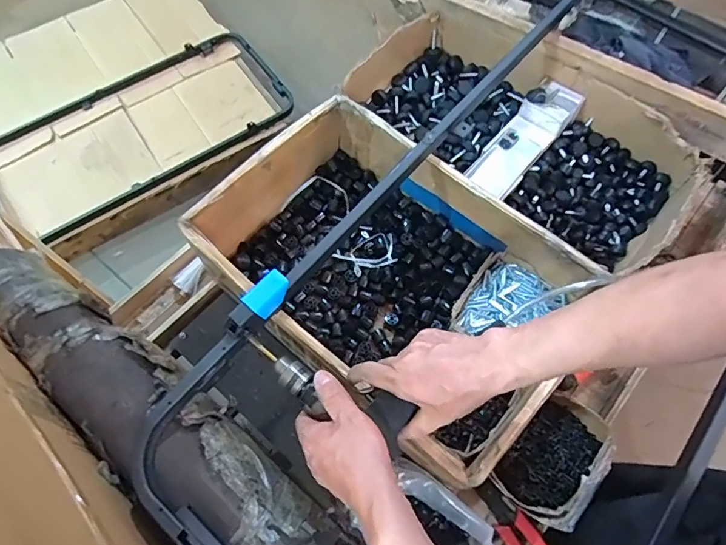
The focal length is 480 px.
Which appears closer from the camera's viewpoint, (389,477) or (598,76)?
(389,477)

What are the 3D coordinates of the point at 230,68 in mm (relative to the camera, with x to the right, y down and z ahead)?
(-511, -787, 1859)

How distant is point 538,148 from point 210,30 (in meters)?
1.61

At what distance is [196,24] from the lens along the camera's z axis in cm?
194.6

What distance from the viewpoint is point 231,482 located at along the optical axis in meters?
0.51

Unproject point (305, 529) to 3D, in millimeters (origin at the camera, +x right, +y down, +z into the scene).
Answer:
(-61, 276, 517)

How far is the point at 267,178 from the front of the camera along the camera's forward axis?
770mm

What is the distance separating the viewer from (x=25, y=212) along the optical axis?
1.57m

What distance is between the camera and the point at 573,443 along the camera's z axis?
27.50 inches

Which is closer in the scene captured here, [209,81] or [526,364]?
[526,364]

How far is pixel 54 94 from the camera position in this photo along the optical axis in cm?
173.9

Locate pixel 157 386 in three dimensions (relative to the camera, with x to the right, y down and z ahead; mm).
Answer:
(-245, 135, 572)

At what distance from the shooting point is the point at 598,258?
2.734ft

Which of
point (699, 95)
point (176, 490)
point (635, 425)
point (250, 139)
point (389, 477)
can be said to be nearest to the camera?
point (389, 477)

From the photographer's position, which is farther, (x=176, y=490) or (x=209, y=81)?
(x=209, y=81)

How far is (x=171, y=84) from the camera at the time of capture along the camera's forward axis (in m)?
1.79

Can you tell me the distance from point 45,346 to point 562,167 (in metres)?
0.85

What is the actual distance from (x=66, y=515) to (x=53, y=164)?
62.79 inches

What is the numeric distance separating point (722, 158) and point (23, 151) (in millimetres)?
1998

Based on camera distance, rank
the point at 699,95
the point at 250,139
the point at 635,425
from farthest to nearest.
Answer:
1. the point at 250,139
2. the point at 635,425
3. the point at 699,95

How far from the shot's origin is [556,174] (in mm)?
868

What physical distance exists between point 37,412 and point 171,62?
66.50 inches

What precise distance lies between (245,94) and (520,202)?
1318mm
